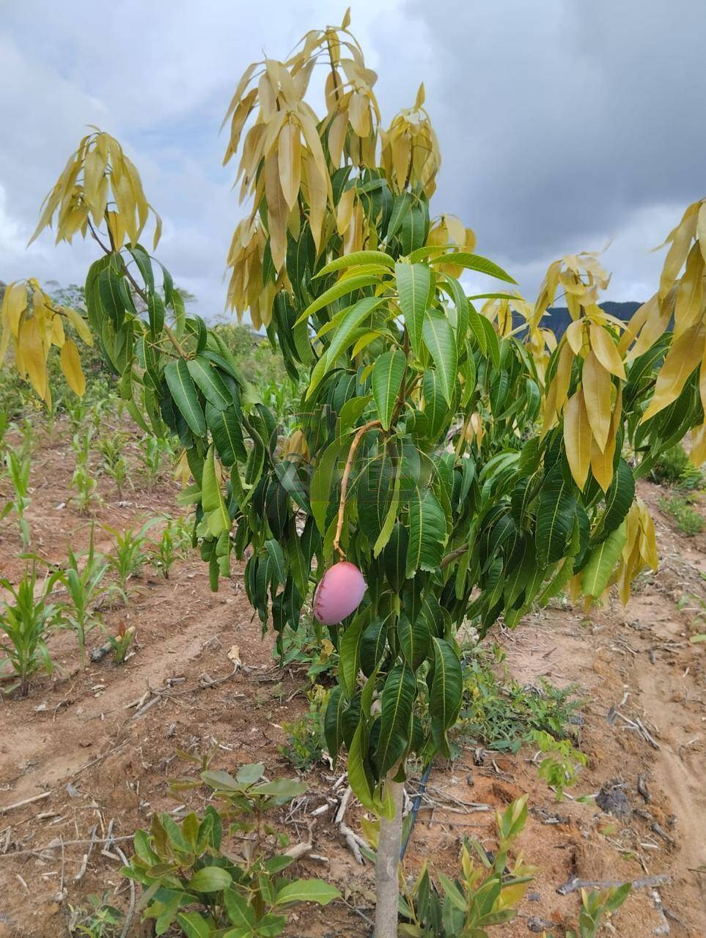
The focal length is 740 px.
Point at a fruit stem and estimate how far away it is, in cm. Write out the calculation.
Position in the image: (345, 482)
Endpoints: (334, 549), (369, 421)
Size in pixels = √((369 − 334)² + (549 − 421)²) = 133 px
Real size ≈ 18.9 cm
Depth = focal length × real size ÷ size in pixels = 740 × 18.9 ÷ 133 = 105.2 cm
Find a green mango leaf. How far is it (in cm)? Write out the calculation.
Position in the image: (444, 692)
Endpoints: (442, 753), (445, 640)
Size in pixels = √((445 − 442)² + (753 − 640)²) = 113 px
Real size ≈ 19.7 cm
Depth = focal length × real size ÷ size in pixels = 740 × 19.7 ÷ 113 = 129.0 cm
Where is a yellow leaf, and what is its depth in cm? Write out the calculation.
Position in the image: (275, 211)
Endpoints: (271, 152), (280, 270)
Size in pixels = √((280 − 271)² + (270 − 152)²) = 118 px
Real size ≈ 19.1 cm
Depth = focal length × real size ÷ size in pixels = 740 × 19.1 ÷ 118 = 119.8 cm
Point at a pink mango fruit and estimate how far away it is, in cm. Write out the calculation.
Position in the image: (338, 593)
Endpoints: (322, 623), (354, 563)
Size in pixels = √((354 − 322)² + (623 − 563)²) = 68 px
Real size ≈ 9.8 cm
Depth = focal length × real size ÷ size in pixels = 740 × 9.8 ÷ 68 = 106.6 cm
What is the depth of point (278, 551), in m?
1.51
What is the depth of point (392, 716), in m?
1.26
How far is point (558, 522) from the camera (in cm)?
115.9
